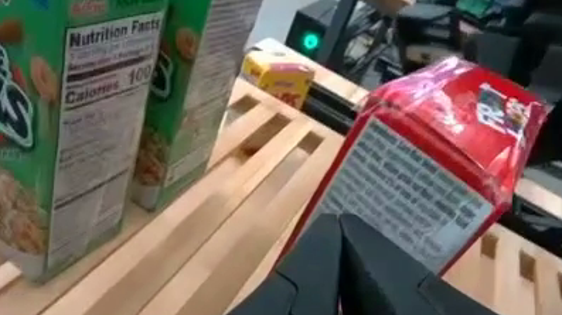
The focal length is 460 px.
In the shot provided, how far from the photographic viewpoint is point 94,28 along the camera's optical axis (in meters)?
0.13

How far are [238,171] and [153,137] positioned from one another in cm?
8.2

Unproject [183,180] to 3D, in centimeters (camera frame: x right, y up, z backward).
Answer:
(-5.0, -1.2, -23.7)

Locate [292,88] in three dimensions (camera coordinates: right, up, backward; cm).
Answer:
(1.4, 8.0, -52.8)

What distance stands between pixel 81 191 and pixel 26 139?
0.100 feet

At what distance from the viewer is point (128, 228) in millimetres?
218

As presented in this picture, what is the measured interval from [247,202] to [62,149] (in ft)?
0.41

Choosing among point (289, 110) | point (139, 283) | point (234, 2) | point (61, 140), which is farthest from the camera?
point (289, 110)

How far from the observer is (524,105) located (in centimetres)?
13.9

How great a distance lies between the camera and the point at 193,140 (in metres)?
0.22

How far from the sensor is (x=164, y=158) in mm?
207

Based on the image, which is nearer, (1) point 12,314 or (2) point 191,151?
(1) point 12,314

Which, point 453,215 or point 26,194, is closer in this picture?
point 453,215

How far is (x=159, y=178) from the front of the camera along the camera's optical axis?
0.21m

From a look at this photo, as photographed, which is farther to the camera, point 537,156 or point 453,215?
point 537,156

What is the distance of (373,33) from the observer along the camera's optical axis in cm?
267.9

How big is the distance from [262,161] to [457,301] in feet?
0.76

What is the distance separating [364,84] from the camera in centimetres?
269.2

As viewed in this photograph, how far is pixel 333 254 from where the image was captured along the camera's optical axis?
0.264 feet

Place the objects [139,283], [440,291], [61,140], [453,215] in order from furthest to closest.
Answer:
[139,283], [61,140], [453,215], [440,291]

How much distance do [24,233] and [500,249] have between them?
275mm

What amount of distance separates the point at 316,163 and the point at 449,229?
0.20 m

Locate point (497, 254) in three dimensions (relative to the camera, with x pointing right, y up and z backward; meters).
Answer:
(0.143, -0.064, -0.295)
